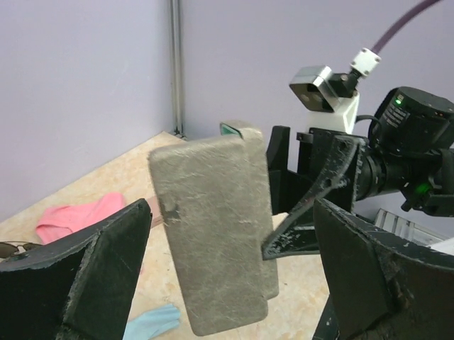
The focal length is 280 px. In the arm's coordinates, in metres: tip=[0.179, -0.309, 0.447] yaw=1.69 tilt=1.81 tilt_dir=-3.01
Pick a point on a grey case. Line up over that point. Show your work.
Grey case: at (202, 183)
Going straight down, the gripper lands at: (224, 303)
Offset right in the picture ~ -0.019 m
Offset up in the picture ~ 0.029 m
Picture right, in the arm's axes = (cos(yaw), sin(yaw)) = (cos(1.69), sin(1.69)) = (-0.119, 0.993)
Picture up, in the arm's axes = (-sin(yaw), cos(yaw)) = (-0.993, -0.119)
Move = offset right * picture right + offset up * picture up = -0.019 * (-0.119, 0.993) + 0.029 * (-0.993, -0.119) = (-0.027, -0.022) m
Target = tip + move = (0.179, -0.309) + (-0.027, -0.022) = (0.152, -0.331) m
Distance to move = sqrt((-0.027)**2 + (-0.022)**2) = 0.035 m
Lined up before the move (within 0.02 m)? 0.035 >= 0.02, so no
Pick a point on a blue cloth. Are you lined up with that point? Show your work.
Blue cloth: at (159, 320)
Going straight down, the gripper lands at: (224, 303)
Offset right in the picture ~ -0.107 m
Offset up in the picture ~ 0.130 m, ignoring height (the point only appears below the landing spot because of the viewpoint)
Picture right, in the arm's axes = (cos(yaw), sin(yaw)) = (cos(1.69), sin(1.69)) = (-0.119, 0.993)
Picture up, in the arm's axes = (-sin(yaw), cos(yaw)) = (-0.993, -0.119)
Move = offset right * picture right + offset up * picture up = -0.107 * (-0.119, 0.993) + 0.130 * (-0.993, -0.119) = (-0.116, -0.122) m
Target = tip + move = (0.179, -0.309) + (-0.116, -0.122) = (0.063, -0.431) m
Distance to move = sqrt((-0.116)**2 + (-0.122)**2) = 0.168 m
Lined up (within 0.02 m)? 0.168 >= 0.02, so no
